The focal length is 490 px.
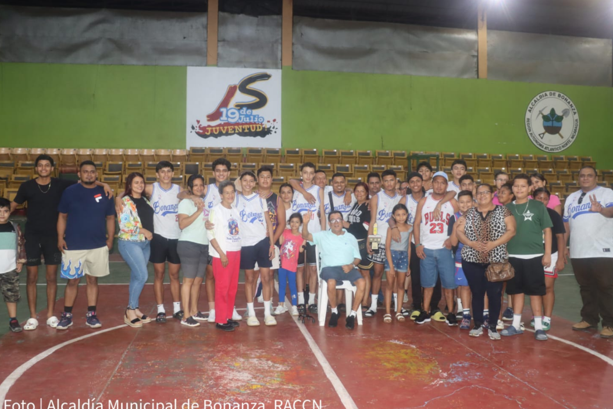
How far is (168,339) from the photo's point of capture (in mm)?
5407

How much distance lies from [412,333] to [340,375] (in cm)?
167

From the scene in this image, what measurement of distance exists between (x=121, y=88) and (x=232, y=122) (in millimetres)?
4040

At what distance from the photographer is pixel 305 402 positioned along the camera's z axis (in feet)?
12.3

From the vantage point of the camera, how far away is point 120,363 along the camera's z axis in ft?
15.2

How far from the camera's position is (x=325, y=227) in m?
6.84

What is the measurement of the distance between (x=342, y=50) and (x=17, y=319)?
14.9 m

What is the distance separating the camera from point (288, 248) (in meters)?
6.59

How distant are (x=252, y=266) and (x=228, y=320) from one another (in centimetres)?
71

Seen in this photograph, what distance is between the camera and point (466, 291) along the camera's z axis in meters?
6.14

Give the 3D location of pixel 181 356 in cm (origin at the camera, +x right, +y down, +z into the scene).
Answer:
(-122, 149, 483)

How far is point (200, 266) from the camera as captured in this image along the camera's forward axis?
19.8 ft

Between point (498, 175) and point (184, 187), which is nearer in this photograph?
point (498, 175)

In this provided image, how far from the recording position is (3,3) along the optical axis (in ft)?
56.1

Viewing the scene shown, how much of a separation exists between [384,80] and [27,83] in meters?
12.5

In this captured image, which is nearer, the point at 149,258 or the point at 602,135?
the point at 149,258

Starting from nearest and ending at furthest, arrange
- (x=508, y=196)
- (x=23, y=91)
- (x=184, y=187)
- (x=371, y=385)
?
1. (x=371, y=385)
2. (x=508, y=196)
3. (x=184, y=187)
4. (x=23, y=91)

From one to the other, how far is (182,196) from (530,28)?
60.5 feet

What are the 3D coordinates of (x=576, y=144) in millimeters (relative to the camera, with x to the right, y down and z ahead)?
(10845, -2404, 19605)

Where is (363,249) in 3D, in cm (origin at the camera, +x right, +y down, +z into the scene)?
(77, 61, 661)

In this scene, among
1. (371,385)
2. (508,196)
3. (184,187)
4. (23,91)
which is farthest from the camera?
(23,91)

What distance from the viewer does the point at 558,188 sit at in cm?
1651
